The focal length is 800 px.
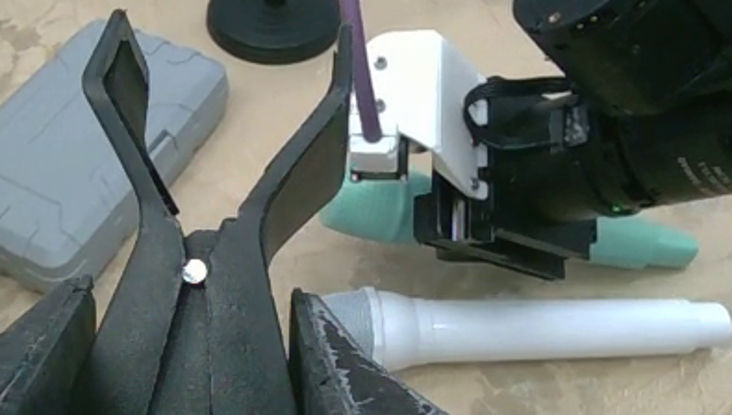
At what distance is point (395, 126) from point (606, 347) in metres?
0.209

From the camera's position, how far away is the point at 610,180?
34.6 cm

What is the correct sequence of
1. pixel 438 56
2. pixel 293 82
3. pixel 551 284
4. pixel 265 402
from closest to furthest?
pixel 265 402 < pixel 438 56 < pixel 551 284 < pixel 293 82

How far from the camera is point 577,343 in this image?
0.460m

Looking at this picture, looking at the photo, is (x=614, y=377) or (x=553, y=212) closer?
(x=553, y=212)

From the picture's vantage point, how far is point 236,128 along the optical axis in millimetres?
562

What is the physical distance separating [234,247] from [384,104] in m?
0.213

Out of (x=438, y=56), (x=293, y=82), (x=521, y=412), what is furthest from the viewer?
(x=293, y=82)

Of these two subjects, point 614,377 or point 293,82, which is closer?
point 614,377

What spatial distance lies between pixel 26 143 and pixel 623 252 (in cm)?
36.9

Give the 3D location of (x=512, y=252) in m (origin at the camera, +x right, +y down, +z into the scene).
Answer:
(0.069, 0.022, 0.405)

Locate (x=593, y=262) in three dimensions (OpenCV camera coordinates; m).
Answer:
(0.134, 0.032, 0.509)

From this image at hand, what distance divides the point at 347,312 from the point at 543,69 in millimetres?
299

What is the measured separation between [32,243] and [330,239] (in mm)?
185

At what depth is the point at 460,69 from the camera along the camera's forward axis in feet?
1.184

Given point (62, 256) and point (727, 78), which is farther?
point (62, 256)

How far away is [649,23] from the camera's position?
0.273 meters

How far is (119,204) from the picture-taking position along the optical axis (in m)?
0.458

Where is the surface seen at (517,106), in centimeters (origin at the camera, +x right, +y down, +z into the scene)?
(6.6, -4.6, 37.0)

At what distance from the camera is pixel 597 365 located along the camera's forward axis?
1.576 ft

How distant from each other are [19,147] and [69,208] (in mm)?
62

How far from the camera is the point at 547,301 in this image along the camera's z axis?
469 millimetres

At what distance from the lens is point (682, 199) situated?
1.120 ft
